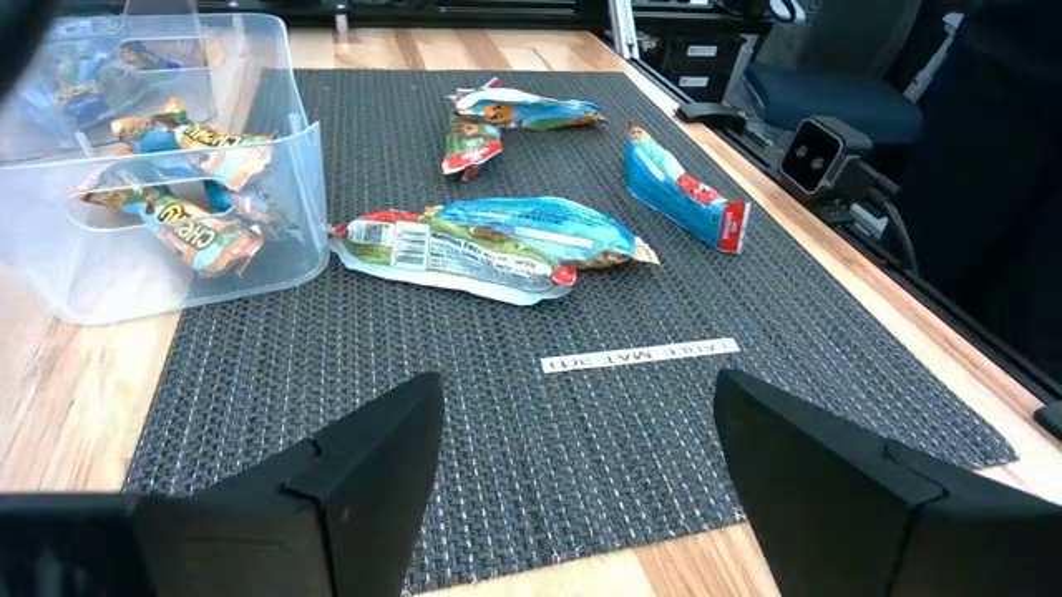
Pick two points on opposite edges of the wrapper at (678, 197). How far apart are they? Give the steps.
True size: about 3.1 cm
Edges: (666, 214), (693, 176)
Size in pixels = sqrt((693 - 666)^2 + (214 - 176)^2) = 47 px
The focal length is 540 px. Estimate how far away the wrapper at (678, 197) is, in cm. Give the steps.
Depth = focal length * true size / size in pixels = 540 * 3.1 / 47 = 35.6 cm
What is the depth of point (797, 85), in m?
1.742
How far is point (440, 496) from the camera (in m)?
0.201
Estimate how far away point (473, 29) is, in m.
0.661
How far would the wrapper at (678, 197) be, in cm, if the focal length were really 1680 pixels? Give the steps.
Depth = focal length * true size / size in pixels = 1680 * 3.1 / 47 = 110.8 cm
